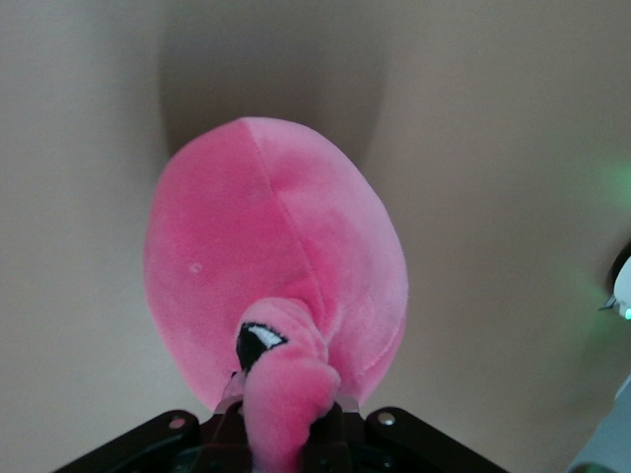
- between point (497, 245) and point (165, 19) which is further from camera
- Point (497, 245)
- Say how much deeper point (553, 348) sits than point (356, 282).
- Approximately 39.2 cm
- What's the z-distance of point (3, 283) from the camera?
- Approximately 27.7 cm
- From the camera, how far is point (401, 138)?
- Approximately 31.4 cm
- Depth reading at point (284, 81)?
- Approximately 26.5 cm
